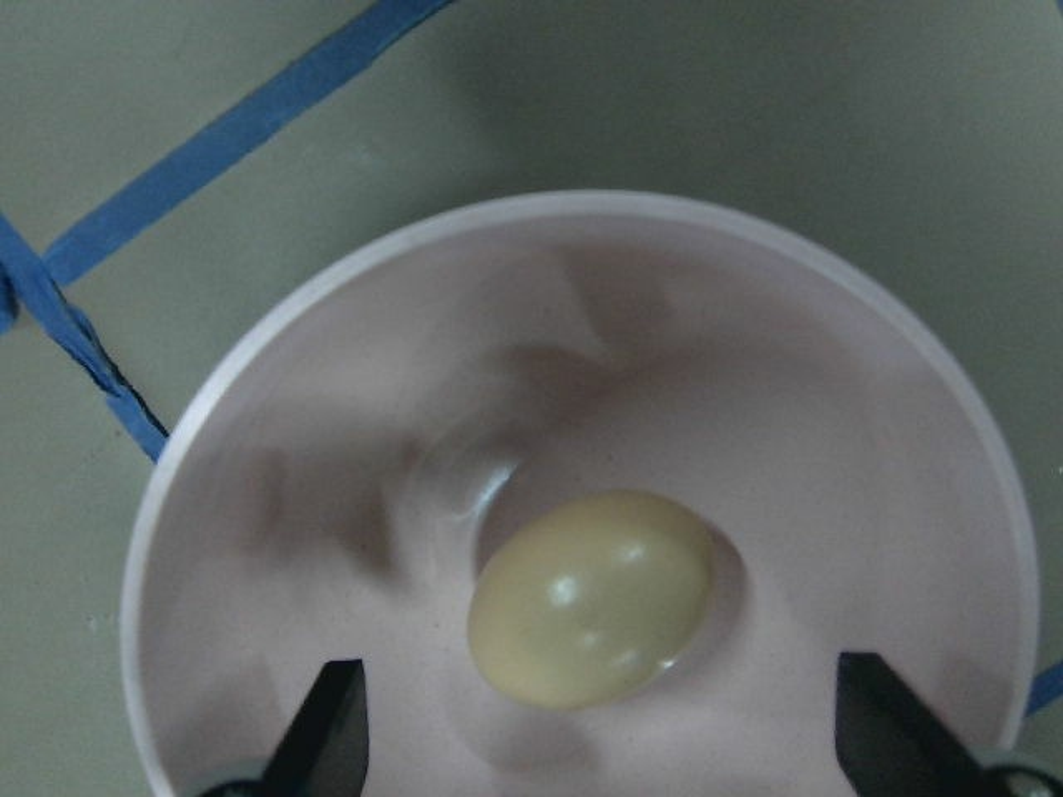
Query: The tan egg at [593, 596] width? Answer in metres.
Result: 0.041 m
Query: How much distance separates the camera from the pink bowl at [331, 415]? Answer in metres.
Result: 0.150 m
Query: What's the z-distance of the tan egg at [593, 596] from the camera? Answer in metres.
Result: 0.161 m
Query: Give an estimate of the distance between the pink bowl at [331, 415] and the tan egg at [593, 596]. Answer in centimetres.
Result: 6.5 cm
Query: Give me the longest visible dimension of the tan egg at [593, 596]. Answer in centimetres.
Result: 5.8 cm
